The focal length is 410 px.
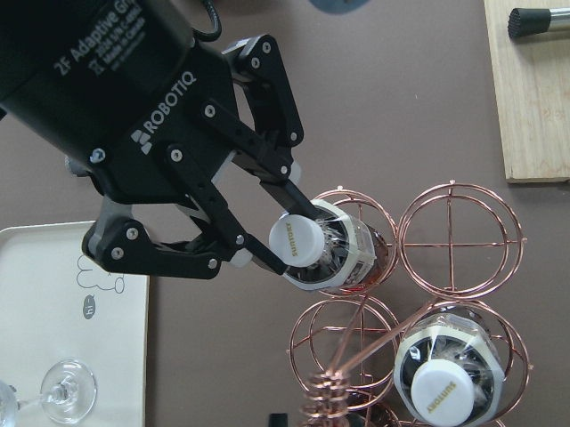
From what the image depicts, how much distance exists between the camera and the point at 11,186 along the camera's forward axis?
551mm

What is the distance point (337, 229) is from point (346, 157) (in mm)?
232

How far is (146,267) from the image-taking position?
0.18m

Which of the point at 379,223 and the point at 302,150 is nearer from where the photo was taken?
the point at 379,223

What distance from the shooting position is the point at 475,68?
489mm

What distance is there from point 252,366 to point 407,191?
26.0 centimetres

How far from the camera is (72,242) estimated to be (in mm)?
517

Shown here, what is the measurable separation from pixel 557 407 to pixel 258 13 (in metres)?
0.57

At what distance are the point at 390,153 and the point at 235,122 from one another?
1.071ft

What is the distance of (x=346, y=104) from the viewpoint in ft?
1.65

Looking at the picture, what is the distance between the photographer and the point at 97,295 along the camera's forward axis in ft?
1.63

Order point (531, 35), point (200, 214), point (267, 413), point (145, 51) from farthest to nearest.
point (531, 35) → point (267, 413) → point (200, 214) → point (145, 51)

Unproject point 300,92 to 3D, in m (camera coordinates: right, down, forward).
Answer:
(0.019, -0.155, 0.517)

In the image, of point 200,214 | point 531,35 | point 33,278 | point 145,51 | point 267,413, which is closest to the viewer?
point 145,51

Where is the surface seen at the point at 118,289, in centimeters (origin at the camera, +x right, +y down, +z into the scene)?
(-19.8, 8.8, 49.3)

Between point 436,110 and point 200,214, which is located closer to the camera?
point 200,214

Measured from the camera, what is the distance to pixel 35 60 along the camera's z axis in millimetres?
138

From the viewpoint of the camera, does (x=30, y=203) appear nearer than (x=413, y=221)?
No

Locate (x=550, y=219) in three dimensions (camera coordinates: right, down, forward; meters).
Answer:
(0.282, 0.004, 0.438)

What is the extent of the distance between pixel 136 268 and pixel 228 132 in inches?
2.87

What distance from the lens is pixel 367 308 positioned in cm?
44.7

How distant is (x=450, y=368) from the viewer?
0.827 feet

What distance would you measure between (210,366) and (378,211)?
0.26 metres
